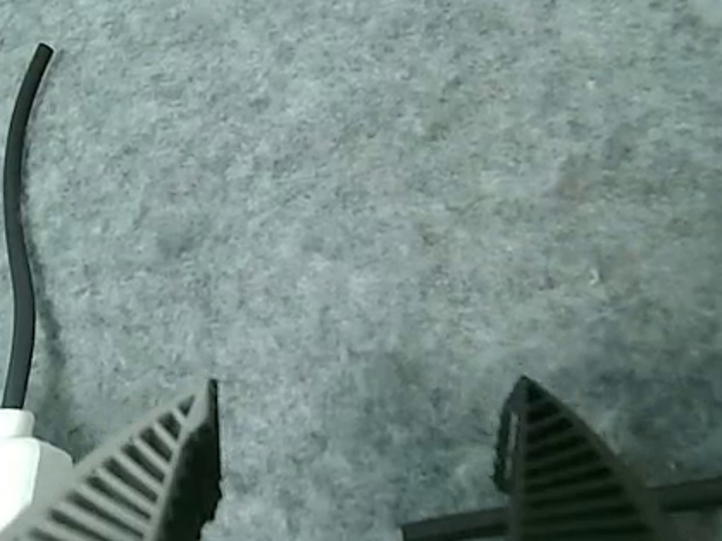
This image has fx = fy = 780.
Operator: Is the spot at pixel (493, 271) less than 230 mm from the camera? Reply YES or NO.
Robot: YES
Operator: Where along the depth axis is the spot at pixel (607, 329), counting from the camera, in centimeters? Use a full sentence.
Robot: The camera sees the spot at pixel (607, 329) at a depth of 16.9 cm.
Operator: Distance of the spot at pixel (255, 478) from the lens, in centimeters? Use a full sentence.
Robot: The spot at pixel (255, 478) sits 17.4 cm from the camera.
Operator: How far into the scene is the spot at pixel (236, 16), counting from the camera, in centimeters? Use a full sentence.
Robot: The camera is separated from the spot at pixel (236, 16) by 23.7 cm.
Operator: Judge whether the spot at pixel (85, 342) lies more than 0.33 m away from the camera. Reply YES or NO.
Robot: NO
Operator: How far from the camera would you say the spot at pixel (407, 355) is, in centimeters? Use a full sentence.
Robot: From the viewpoint of this photo, the spot at pixel (407, 355) is 17.8 cm away.
